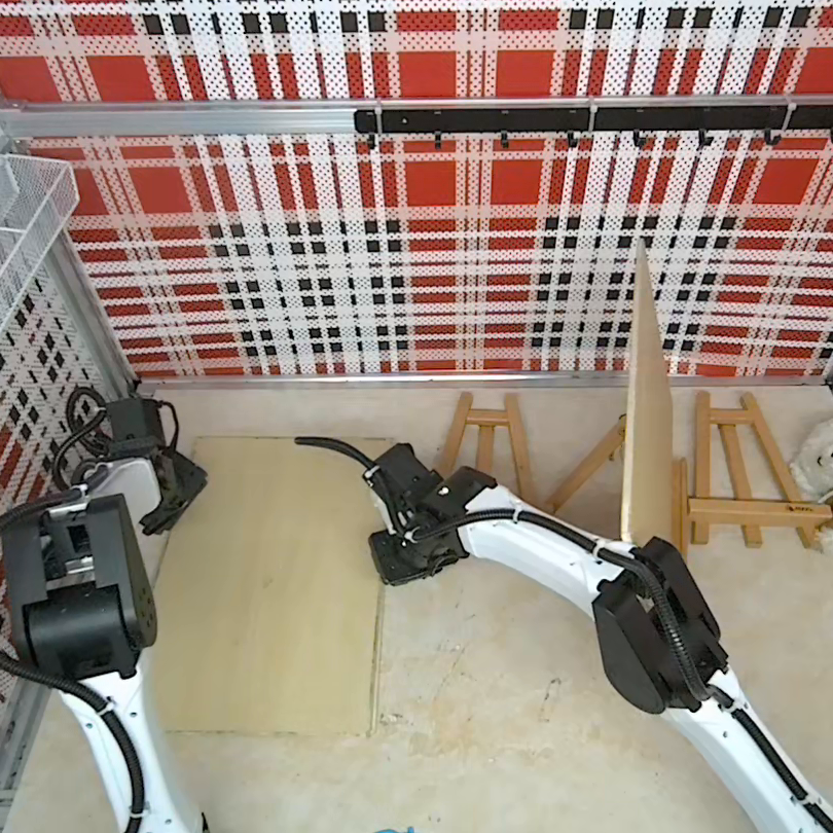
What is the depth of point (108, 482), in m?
0.691
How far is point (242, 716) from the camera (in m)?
0.884
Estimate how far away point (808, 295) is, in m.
1.157
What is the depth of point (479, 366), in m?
1.291
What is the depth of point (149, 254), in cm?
108.6
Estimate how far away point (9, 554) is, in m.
0.582
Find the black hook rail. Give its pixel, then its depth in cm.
(500, 119), 89.5 cm
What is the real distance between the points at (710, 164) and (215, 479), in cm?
80.9
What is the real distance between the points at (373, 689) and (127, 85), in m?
0.776
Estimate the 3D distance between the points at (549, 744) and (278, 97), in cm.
82.9
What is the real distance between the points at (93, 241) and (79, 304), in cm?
10.1
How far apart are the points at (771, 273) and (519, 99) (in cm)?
47.6
